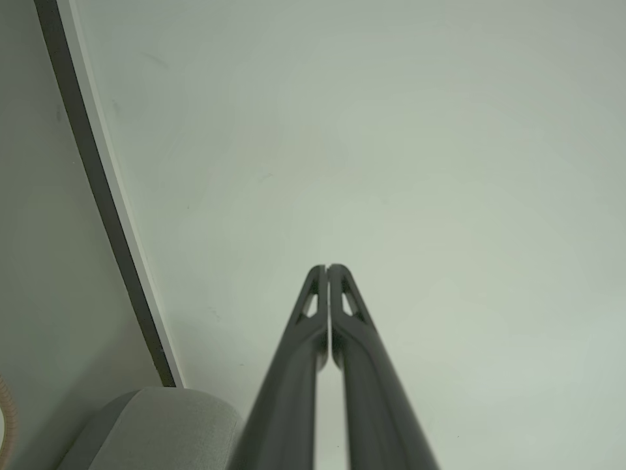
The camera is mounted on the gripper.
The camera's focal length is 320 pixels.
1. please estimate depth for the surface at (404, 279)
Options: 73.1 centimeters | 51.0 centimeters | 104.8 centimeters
73.1 centimeters
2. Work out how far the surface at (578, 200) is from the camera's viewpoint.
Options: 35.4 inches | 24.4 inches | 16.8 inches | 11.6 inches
24.4 inches
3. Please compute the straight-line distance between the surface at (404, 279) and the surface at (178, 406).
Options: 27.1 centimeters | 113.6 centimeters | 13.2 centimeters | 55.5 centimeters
55.5 centimeters
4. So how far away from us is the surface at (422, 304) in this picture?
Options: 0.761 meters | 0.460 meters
0.761 meters
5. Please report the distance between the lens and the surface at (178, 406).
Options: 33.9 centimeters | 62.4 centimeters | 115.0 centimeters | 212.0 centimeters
62.4 centimeters
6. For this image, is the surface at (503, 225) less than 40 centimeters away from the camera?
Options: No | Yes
No
